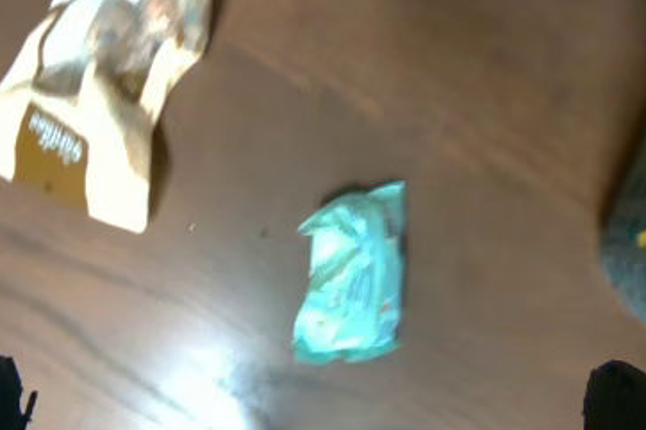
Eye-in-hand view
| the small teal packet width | 6 cm |
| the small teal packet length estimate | 11 cm |
